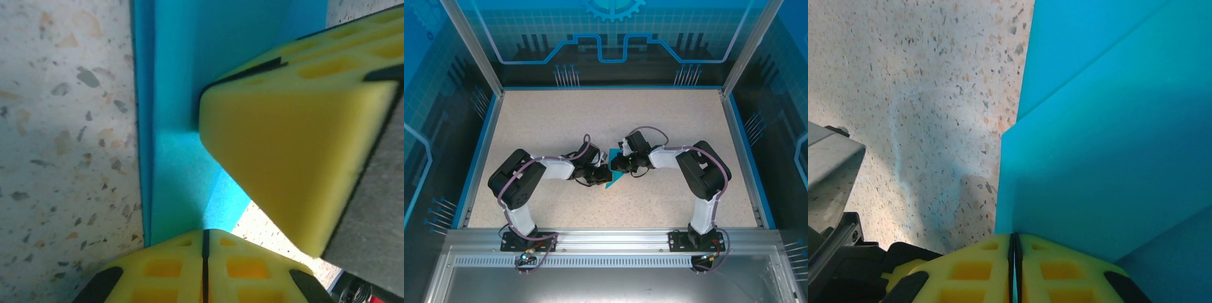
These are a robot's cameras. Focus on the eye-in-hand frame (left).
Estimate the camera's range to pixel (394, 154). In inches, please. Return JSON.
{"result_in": 1.4}
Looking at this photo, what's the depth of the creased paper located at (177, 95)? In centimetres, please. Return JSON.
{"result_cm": 6.5}
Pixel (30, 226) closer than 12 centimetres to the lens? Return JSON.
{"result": true}
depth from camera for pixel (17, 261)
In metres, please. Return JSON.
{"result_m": 0.053}
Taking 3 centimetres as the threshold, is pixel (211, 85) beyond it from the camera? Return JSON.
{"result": true}
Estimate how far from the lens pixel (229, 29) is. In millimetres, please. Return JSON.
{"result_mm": 71}
